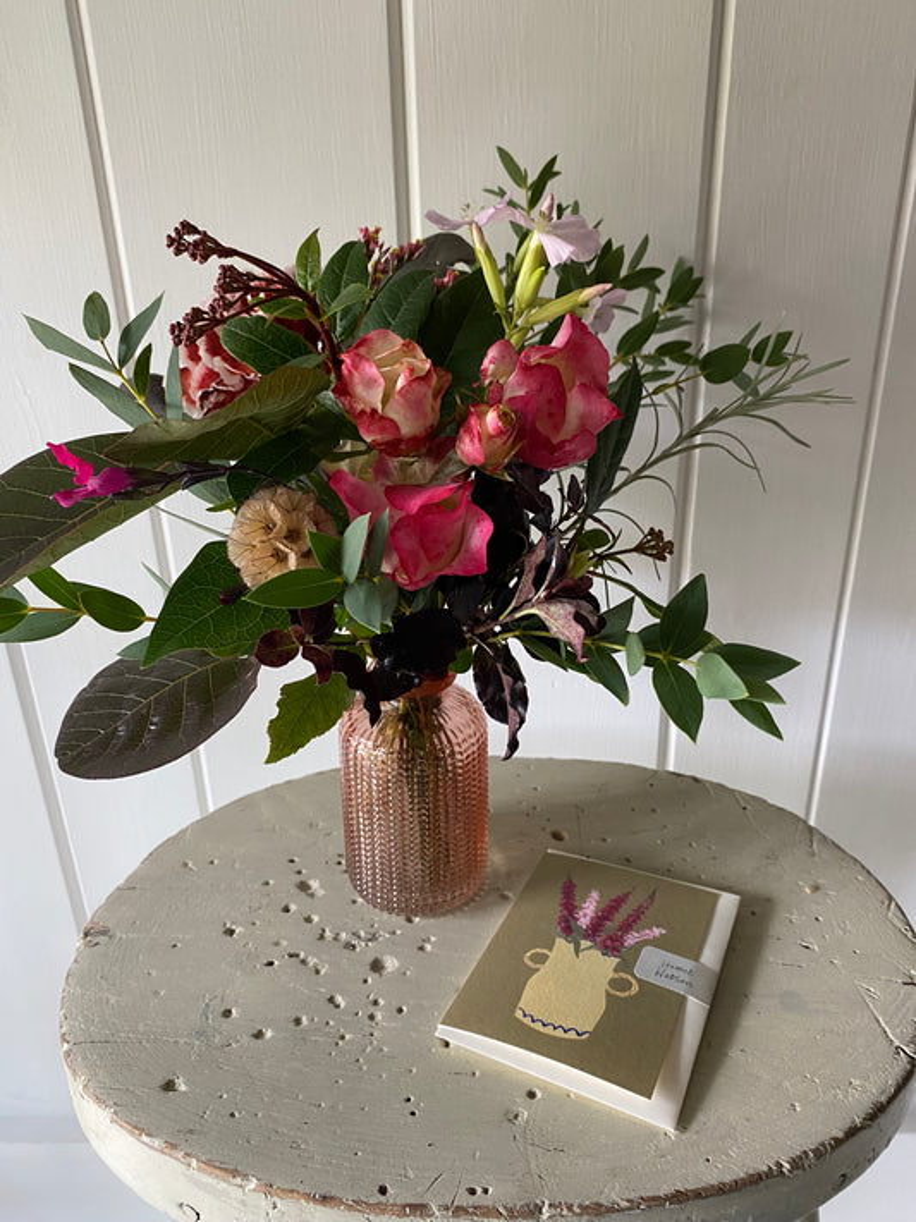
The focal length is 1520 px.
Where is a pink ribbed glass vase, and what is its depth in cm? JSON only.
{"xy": [416, 800], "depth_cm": 91.0}
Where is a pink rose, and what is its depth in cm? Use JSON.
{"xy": [420, 523], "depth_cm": 71.4}
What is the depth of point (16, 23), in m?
0.992
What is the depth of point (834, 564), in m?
1.139
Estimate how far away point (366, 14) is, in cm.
98.5
